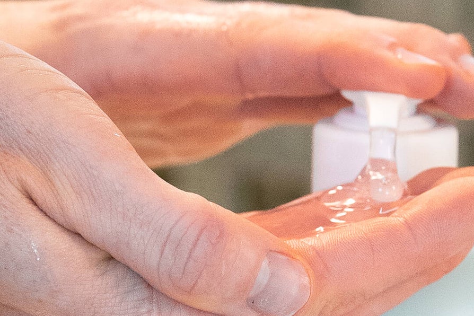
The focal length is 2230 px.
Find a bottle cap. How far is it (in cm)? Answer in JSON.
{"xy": [355, 141], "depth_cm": 45.6}
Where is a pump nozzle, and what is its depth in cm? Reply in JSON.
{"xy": [383, 107], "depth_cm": 45.6}
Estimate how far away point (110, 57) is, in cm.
52.4
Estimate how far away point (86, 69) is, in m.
0.526
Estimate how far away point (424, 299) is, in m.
0.447
